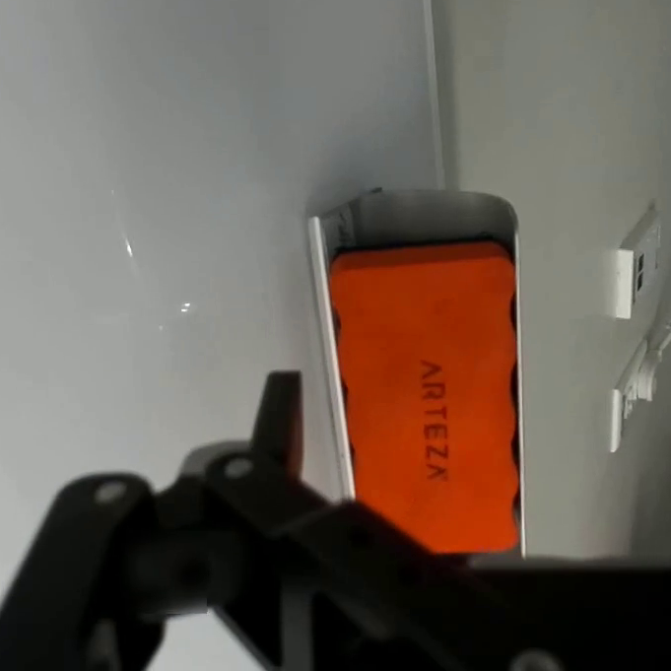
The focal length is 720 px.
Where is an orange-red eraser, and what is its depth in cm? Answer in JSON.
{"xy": [421, 395], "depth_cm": 23.1}
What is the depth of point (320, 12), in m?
0.239
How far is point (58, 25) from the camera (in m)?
0.160
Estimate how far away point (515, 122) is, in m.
0.411
